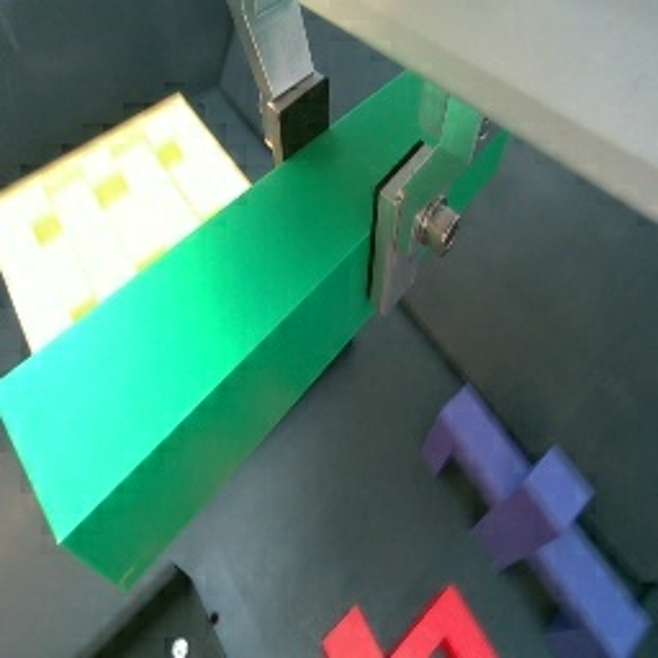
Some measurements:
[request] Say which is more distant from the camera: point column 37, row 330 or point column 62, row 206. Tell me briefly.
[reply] My answer is point column 62, row 206.
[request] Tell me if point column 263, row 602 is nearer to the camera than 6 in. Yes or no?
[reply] no
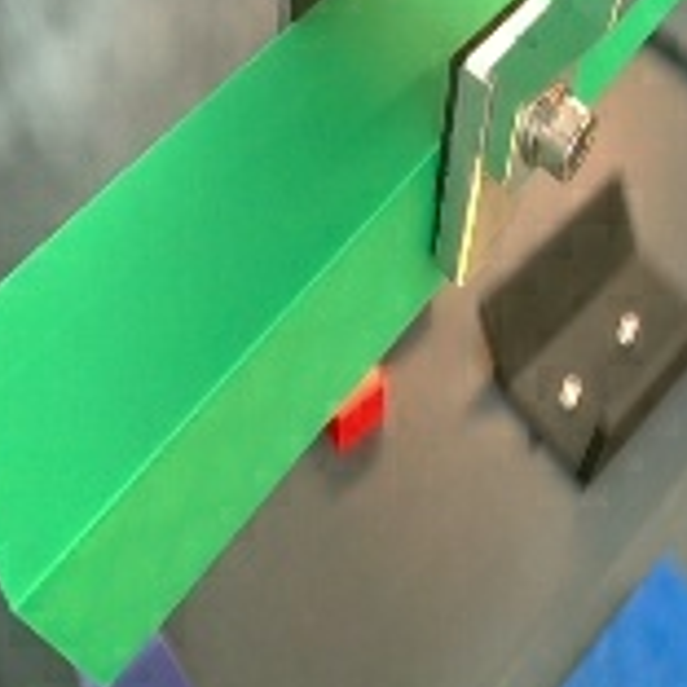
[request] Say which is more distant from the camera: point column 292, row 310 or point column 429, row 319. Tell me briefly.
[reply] My answer is point column 429, row 319.
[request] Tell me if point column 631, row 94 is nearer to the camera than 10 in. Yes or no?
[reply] no
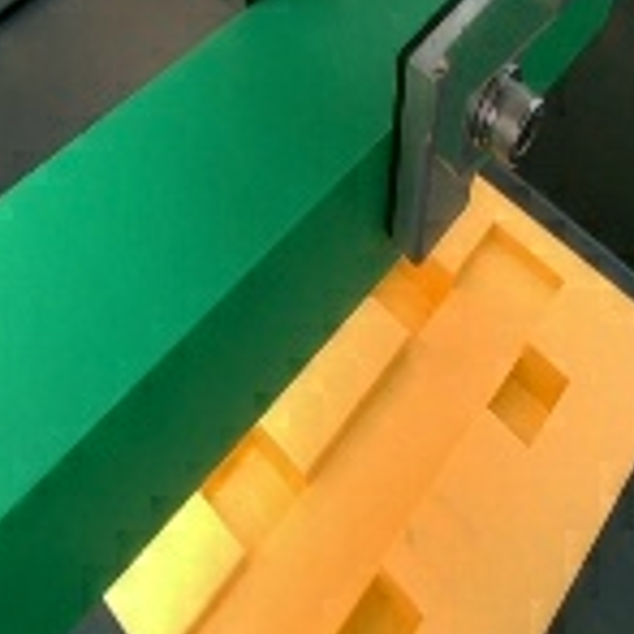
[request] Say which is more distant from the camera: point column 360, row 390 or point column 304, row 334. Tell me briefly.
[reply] My answer is point column 360, row 390.
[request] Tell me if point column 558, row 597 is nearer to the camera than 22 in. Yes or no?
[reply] yes
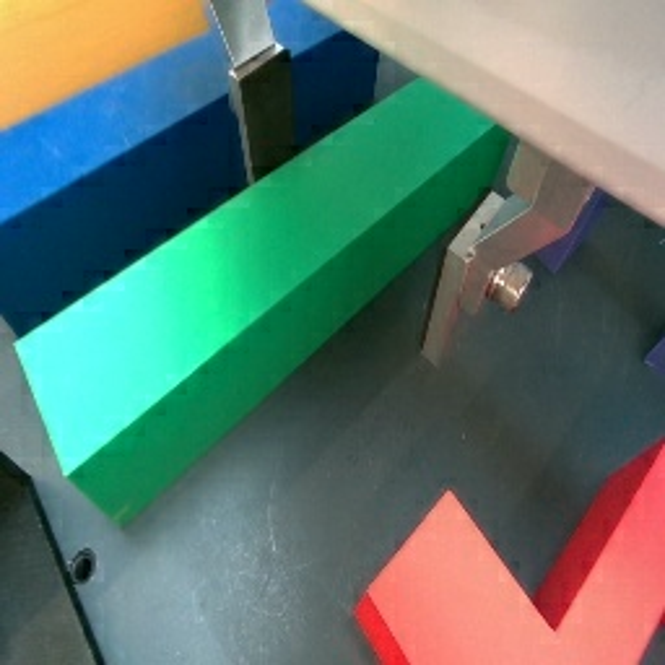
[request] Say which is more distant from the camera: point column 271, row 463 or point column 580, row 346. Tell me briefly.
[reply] My answer is point column 580, row 346.
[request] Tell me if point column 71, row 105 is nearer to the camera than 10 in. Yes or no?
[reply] yes
